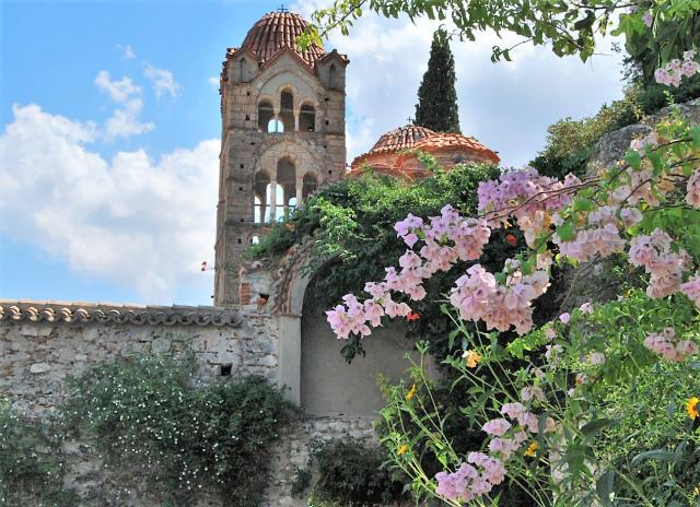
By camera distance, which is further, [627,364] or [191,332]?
[191,332]

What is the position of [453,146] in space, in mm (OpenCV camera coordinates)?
(1904, -1965, 17844)

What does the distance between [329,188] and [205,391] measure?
2993 mm

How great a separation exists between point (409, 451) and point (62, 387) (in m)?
6.26

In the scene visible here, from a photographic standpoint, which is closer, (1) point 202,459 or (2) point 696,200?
(2) point 696,200

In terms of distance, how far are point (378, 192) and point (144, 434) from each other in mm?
3975

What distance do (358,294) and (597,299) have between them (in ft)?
9.82

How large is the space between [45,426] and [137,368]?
1.19 m

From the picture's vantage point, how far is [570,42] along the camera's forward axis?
4.94m

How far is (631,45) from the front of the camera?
157 inches

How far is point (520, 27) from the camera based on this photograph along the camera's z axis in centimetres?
496

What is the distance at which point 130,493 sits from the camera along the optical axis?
423 inches

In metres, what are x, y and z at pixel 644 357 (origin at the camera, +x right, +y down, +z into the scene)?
(1.30, 0.46, 4.27)

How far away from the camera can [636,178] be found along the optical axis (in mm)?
3318

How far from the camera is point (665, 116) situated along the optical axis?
10531 millimetres

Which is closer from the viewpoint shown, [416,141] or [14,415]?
[14,415]

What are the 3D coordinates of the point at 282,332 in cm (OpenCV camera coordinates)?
(-81, 96, 1173)

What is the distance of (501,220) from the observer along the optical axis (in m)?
3.83

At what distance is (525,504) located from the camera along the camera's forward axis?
33.8 ft

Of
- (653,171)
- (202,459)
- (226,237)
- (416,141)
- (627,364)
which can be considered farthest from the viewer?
(226,237)

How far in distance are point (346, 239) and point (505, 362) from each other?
2.38 metres

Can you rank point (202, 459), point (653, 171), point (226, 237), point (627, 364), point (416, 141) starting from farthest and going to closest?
point (226, 237) → point (416, 141) → point (202, 459) → point (627, 364) → point (653, 171)

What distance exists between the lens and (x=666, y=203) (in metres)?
3.78
